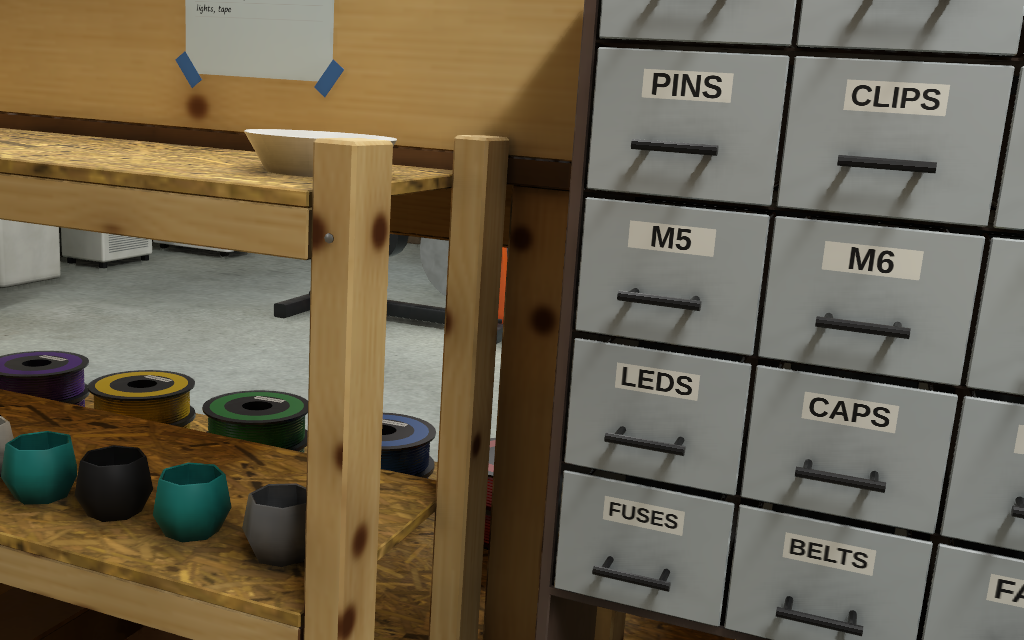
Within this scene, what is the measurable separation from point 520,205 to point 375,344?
325 millimetres

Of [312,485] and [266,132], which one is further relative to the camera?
[266,132]

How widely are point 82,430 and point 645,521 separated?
2.494ft

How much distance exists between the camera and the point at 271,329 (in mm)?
3854

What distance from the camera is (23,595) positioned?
123.2 cm

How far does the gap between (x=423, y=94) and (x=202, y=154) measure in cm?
24.6

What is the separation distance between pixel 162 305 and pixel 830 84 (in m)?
3.82

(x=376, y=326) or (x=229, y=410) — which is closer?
(x=376, y=326)

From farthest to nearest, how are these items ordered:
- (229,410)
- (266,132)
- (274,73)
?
(229,410), (274,73), (266,132)

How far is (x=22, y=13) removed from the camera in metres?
1.24

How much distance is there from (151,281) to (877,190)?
435.8 centimetres

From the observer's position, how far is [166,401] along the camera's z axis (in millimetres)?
1874

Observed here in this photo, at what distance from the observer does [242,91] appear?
1145 millimetres

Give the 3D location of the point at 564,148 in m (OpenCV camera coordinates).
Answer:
(0.055, -0.179, 1.021)

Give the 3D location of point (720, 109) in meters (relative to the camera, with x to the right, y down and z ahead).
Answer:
(0.161, -0.163, 0.755)

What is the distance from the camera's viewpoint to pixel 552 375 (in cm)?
109.4

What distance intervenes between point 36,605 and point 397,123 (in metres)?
0.75

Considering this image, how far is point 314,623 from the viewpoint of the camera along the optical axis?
0.83 meters

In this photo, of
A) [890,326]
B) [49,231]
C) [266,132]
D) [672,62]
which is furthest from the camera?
[49,231]

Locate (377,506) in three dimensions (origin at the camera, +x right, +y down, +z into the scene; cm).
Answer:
(-11.8, 16.3, 85.3)

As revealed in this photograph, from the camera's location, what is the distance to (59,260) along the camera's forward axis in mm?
4515

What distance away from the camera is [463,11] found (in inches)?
40.66
